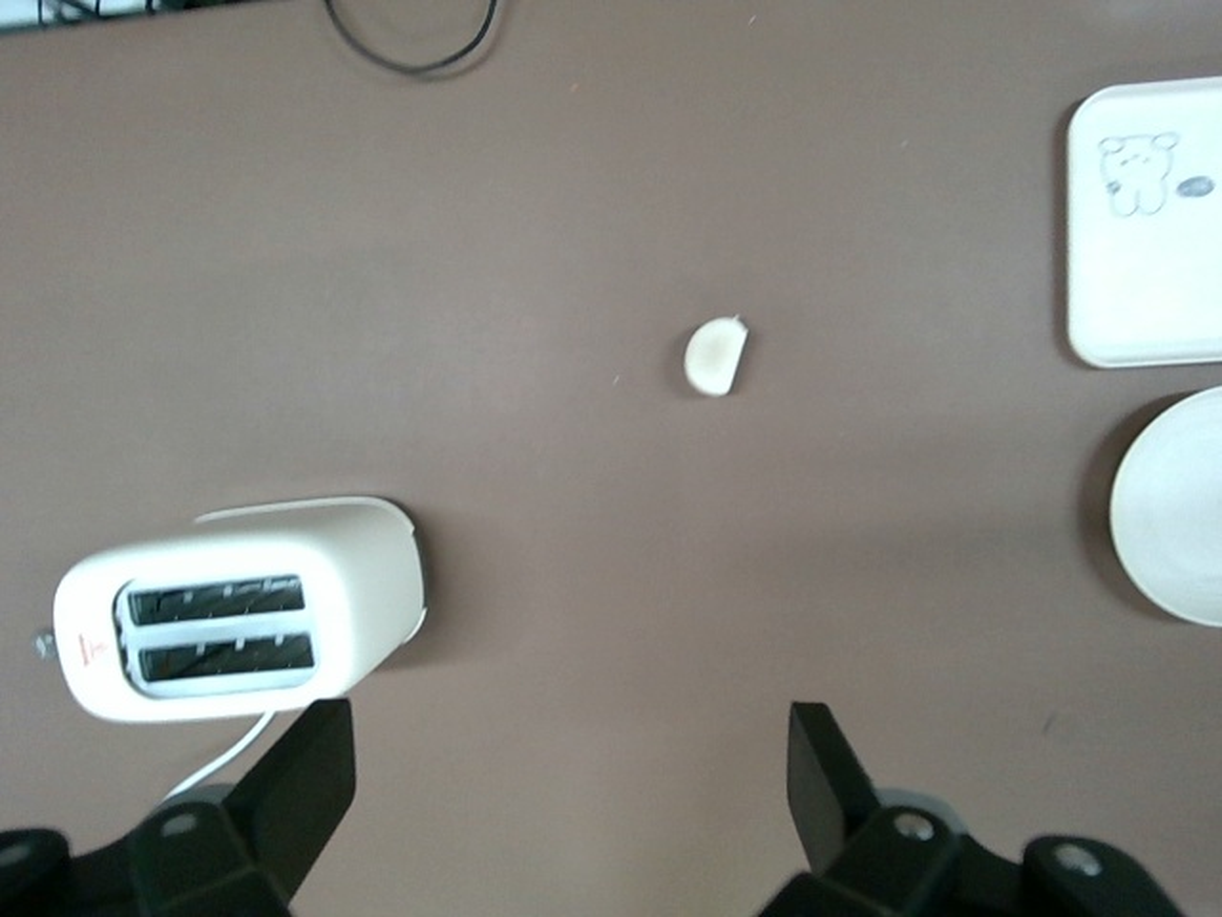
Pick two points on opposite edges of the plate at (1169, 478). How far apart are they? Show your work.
Physical span ≈ 16.5 cm
Edge pixels: (1166, 411), (1166, 608)
Apparent span = 608 - 411 = 197 px
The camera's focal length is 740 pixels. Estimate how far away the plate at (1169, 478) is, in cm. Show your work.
Depth = focal length × physical span / apparent span = 740 × 16.5 / 197 = 62.0 cm
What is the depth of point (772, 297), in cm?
62.3
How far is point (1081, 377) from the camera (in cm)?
61.4
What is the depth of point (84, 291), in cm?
65.7
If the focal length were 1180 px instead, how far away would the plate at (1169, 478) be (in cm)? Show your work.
Depth = focal length × physical span / apparent span = 1180 × 16.5 / 197 = 98.8 cm
